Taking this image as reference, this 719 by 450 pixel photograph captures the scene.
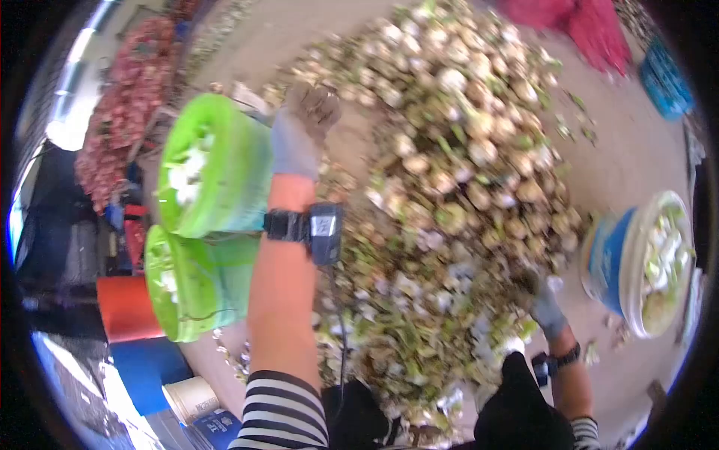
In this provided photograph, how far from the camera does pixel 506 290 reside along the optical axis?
400 mm

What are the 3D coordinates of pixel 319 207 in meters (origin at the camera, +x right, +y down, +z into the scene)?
(-0.047, -0.010, 0.249)

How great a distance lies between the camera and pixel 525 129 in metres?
0.363

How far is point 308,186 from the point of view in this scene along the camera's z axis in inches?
10.60

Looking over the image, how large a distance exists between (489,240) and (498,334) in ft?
0.668

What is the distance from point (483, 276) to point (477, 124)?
1.026 feet

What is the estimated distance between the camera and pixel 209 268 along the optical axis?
43.6 centimetres

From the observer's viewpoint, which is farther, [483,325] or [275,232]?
[483,325]

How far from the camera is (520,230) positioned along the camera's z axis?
1.234 ft

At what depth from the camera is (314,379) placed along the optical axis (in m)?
0.214

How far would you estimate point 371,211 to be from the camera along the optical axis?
0.579m

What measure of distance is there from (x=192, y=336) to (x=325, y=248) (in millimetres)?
450

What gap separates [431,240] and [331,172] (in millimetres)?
318

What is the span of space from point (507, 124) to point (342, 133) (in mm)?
444

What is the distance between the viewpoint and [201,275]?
1.312ft

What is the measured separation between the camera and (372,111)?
587mm

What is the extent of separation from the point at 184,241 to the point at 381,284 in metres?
0.456

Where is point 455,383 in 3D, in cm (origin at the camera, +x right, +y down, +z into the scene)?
(23.5, 41.7, 43.0)

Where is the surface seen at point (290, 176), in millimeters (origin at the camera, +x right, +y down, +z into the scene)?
(-84, -48, 261)
